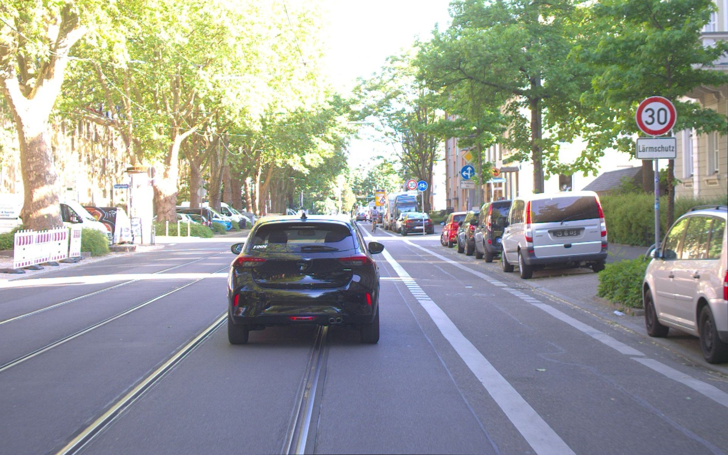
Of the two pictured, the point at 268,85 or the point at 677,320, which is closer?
the point at 677,320

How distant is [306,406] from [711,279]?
5754 mm

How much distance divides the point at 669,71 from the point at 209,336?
8.36 m

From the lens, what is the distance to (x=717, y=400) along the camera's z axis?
11167 mm

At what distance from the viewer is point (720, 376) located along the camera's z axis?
43.7 feet

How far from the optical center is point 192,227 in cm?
7535

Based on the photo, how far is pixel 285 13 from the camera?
73.3 metres

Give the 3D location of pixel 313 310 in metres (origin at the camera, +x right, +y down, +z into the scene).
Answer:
(-0.50, 0.91, 13.65)

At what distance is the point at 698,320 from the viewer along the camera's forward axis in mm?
14516

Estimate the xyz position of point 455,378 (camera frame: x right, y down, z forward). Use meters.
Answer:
(0.87, 1.42, 11.95)

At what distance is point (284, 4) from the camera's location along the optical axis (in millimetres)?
73703

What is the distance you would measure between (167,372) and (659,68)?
1083 centimetres

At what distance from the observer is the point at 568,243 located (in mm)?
28312

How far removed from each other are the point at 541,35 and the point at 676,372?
2218 cm

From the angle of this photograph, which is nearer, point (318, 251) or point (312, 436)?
point (312, 436)

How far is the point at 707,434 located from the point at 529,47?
79.8 feet

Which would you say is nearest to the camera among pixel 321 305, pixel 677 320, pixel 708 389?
pixel 708 389

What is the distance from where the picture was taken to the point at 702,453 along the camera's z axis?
28.2ft

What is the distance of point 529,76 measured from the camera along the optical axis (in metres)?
33.0

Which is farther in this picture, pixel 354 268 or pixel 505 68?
pixel 505 68

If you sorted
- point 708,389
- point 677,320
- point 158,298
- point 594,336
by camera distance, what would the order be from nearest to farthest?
point 708,389 → point 677,320 → point 594,336 → point 158,298

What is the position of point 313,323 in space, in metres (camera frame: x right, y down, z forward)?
(-0.51, 1.04, 13.56)

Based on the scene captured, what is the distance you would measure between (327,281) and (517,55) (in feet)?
66.2
